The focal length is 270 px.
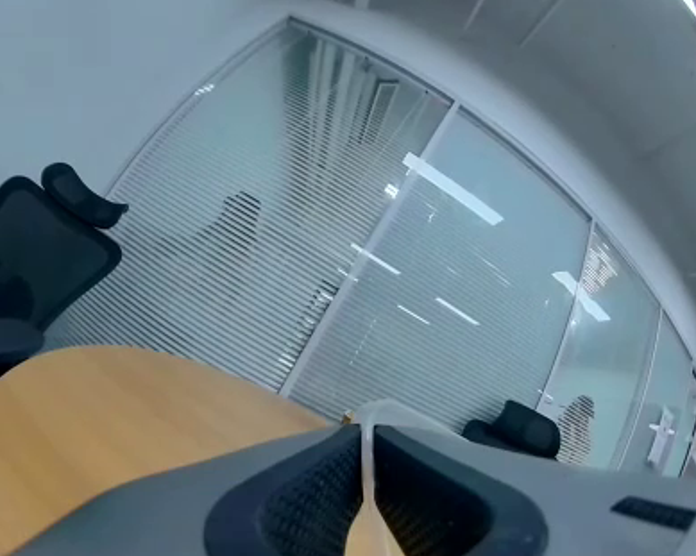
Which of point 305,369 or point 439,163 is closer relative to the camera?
point 305,369

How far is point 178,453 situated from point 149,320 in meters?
0.782

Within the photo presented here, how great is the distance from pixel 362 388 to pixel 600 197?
6.368 ft

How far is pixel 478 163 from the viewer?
4.070ft

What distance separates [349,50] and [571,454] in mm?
2591

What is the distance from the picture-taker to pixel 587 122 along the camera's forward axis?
4.507 ft

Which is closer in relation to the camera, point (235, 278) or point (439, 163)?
point (235, 278)

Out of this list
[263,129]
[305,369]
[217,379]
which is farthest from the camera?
[263,129]

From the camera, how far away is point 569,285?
1206mm

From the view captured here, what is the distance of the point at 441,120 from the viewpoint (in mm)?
1260

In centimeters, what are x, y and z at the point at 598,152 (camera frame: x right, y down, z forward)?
(175.5, -92.9, 139.3)

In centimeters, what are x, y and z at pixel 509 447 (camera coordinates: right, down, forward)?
(69.2, 73.6, 92.9)

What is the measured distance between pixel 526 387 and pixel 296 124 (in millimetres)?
1640

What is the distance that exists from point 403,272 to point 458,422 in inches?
27.38

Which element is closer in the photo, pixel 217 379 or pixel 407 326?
pixel 217 379

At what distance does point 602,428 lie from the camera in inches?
43.48

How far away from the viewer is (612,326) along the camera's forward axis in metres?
1.223

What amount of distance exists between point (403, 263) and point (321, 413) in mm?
679

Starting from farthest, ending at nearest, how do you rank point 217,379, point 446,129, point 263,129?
1. point 446,129
2. point 263,129
3. point 217,379

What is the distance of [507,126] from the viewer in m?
1.310

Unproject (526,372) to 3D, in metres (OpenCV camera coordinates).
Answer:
(0.852, 0.449, 1.090)

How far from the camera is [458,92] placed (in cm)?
129.6

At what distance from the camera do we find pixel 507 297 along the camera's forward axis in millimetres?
1136
